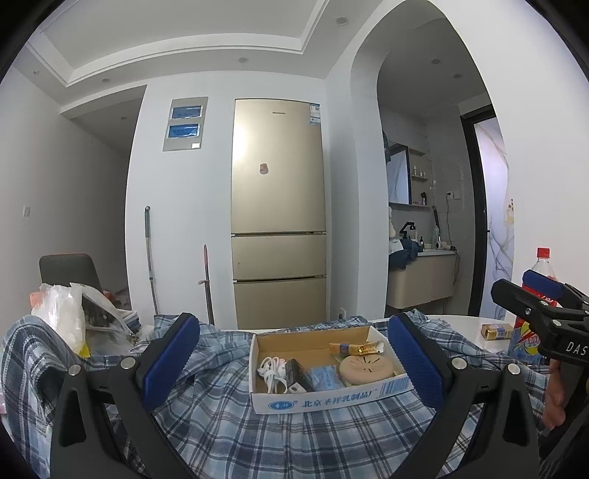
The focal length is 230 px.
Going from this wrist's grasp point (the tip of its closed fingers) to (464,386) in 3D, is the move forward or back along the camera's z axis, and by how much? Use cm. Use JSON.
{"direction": "back", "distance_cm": 8.2}

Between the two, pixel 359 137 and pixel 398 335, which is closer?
pixel 398 335

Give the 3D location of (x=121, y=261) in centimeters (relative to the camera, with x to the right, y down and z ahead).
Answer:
(-278.4, 20.0, 285.5)

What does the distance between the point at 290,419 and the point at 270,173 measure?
1.145m

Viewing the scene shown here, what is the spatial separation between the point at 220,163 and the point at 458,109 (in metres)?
2.339

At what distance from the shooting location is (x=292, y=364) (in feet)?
0.954

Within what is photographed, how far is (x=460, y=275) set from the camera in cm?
174.3

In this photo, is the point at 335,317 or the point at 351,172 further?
the point at 335,317

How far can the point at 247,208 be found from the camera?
1167mm

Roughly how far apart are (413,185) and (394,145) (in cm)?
43.9

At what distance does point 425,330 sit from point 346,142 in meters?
1.455

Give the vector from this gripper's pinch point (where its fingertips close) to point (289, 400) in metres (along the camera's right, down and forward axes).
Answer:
(-0.005, 0.152, 0.103)

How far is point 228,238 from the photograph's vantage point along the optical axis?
1629 mm

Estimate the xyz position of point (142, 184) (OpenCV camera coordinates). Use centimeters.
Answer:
(-120.3, -50.8, 144.8)

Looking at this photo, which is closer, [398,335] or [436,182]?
[398,335]

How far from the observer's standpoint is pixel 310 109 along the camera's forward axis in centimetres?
120.4

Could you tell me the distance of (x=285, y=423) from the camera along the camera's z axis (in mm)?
219

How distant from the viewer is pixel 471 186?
1.577 m

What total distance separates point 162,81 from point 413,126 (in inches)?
102.31

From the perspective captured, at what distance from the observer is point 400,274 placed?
1.491 meters

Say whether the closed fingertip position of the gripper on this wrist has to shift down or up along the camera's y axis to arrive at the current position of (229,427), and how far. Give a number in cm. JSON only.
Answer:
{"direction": "down", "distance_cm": 18.1}

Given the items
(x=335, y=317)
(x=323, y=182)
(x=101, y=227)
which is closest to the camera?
(x=323, y=182)

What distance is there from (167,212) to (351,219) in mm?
1360

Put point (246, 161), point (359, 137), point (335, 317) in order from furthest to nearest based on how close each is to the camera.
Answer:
point (335, 317) > point (359, 137) > point (246, 161)

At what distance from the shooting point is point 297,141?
1.200 metres

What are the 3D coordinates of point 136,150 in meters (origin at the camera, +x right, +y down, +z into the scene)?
(-1.309, -0.811, 1.406)

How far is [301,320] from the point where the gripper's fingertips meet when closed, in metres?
1.202
